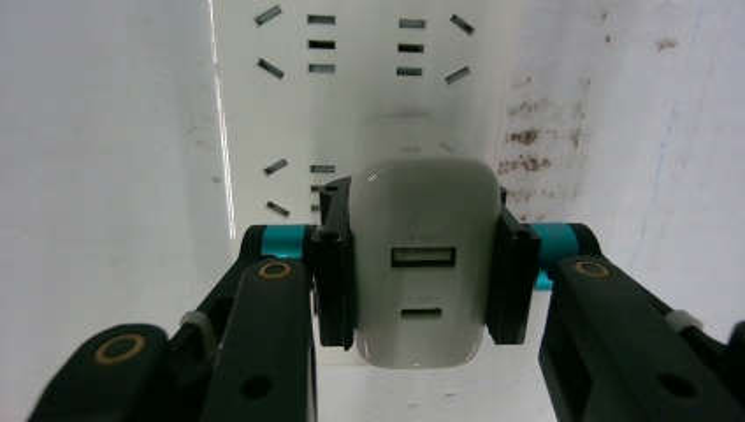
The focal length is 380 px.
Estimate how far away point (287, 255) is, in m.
0.088
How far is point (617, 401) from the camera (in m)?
0.051
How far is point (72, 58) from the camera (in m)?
0.129
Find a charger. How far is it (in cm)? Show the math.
Location: (422, 189)
Edges: (355, 241), (492, 241)
Apparent span = 492 - 355 = 137 px
Real span ≈ 3.1 cm
Distance = focal length * real span / apparent span = 380 * 3.1 / 137 = 8.6 cm
